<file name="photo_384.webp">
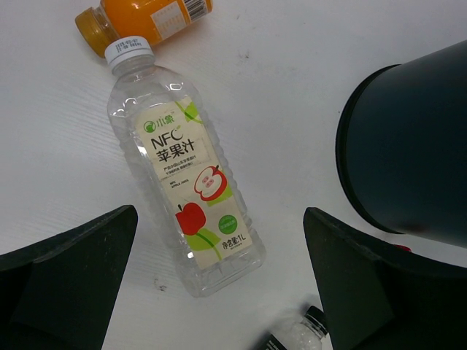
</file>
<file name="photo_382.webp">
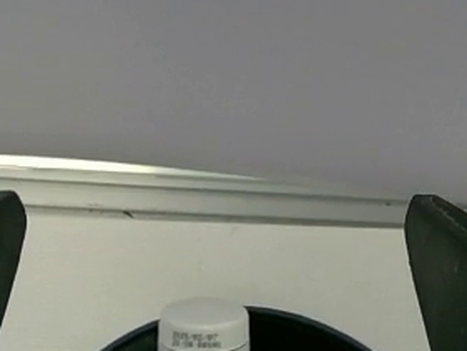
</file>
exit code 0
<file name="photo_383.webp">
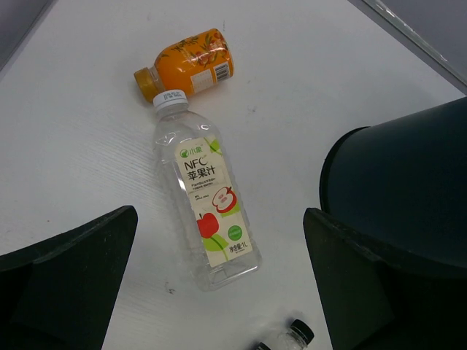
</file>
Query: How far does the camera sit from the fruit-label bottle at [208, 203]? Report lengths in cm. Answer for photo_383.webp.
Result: roughly 30.1 cm
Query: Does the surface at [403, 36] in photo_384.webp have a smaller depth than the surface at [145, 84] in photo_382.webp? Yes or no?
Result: yes
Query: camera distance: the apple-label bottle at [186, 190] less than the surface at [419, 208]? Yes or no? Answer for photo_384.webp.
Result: yes
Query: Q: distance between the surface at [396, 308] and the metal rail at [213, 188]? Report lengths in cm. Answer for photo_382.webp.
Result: roughly 21.7 cm
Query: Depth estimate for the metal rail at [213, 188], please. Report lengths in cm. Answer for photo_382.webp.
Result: roughly 67.7 cm
